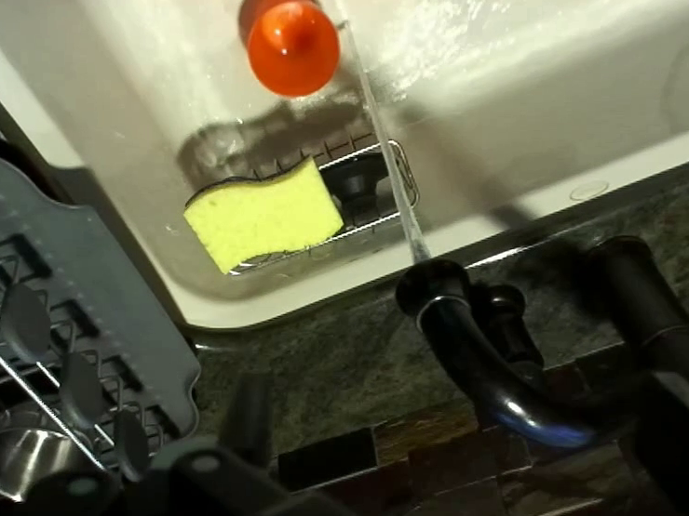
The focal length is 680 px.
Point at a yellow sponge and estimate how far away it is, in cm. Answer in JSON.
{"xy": [254, 219], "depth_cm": 56.4}
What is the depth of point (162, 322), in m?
0.530
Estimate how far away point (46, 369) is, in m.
0.443
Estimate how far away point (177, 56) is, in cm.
63.4
